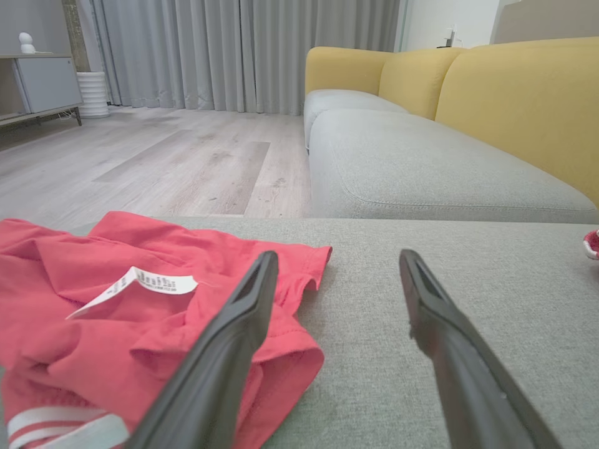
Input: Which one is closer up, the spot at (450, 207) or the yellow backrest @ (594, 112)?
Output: spot at (450, 207)
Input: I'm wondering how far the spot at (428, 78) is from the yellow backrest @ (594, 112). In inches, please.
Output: 40.6
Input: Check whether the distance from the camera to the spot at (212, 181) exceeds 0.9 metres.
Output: Yes
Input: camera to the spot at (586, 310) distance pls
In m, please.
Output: 0.199
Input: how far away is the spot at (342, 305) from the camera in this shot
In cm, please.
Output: 21.7
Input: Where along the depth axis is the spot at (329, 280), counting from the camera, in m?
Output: 0.244
